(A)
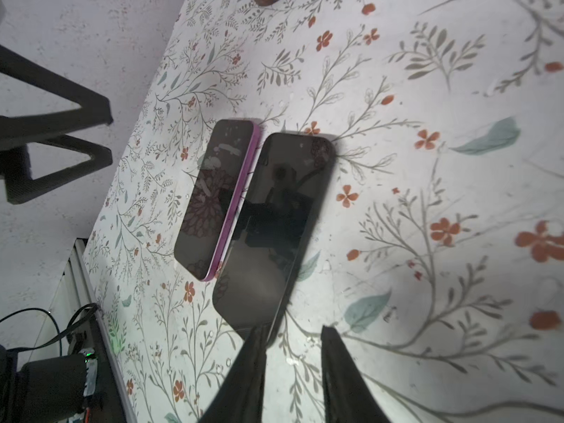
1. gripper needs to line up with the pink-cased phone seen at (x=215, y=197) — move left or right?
left
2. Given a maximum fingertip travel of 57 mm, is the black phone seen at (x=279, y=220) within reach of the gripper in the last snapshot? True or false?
false
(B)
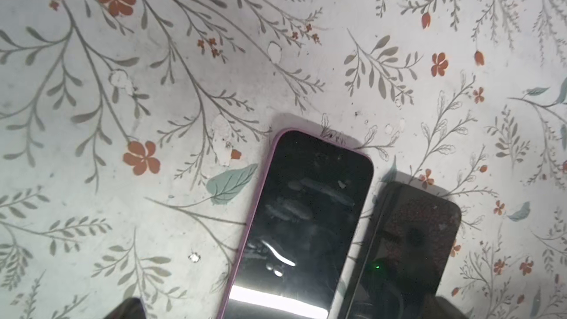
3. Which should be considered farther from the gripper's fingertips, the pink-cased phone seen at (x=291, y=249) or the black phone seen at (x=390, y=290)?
black phone
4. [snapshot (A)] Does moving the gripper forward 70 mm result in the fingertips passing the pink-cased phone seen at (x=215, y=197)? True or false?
false
